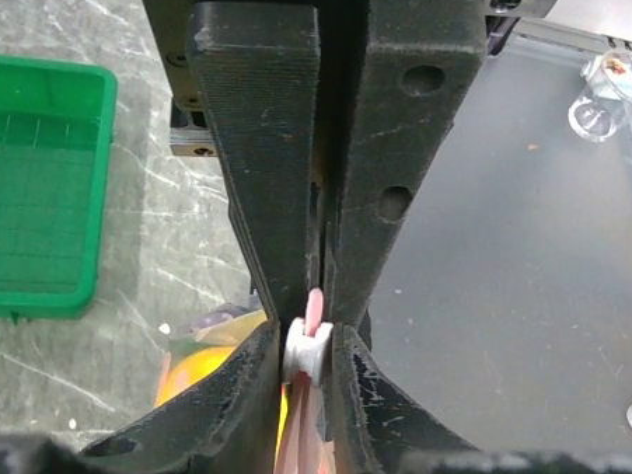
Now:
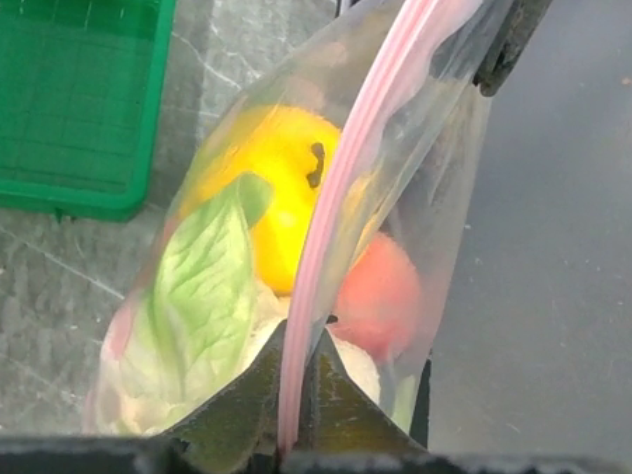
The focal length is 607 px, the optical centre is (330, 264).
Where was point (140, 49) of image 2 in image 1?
[85, 161]
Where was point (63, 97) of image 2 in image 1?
[16, 210]
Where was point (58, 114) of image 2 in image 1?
[11, 226]
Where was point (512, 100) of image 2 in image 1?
[435, 176]
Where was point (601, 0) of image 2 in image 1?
[503, 80]
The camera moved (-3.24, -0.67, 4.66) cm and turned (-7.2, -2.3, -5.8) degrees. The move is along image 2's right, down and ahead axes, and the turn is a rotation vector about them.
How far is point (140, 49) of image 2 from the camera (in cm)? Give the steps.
In image 1: (85, 161)
Lens distortion: small
Without the rotation = (85, 161) rotated by (7.2, 2.3, 5.8) degrees = (121, 59)
Shift in x = 121 - 140 = -19 px
Pixels from centre = 121 - 330 = -209 px
Depth = (focal length * move right - pixels from centre * move ahead) / shift = (607 * (-3.24) - (-209) * 4.66) / (-19) = (-1966.68 - (-973.94)) / (-19) = -992.74 / (-19) = 52.2 cm
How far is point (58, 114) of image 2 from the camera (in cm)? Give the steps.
In image 1: (11, 226)
Lens distortion: small
Without the rotation = (11, 226) rotated by (7.2, 2.3, 5.8) degrees = (45, 119)
Shift in x = 45 - 58 = -13 px
Pixels from centre = 45 - 330 = -285 px
Depth = (focal length * move right - pixels from centre * move ahead) / shift = (607 * (-3.24) - (-285) * 4.66) / (-13) = (-1966.68 - (-1328.1)) / (-13) = -638.58 / (-13) = 49.1 cm
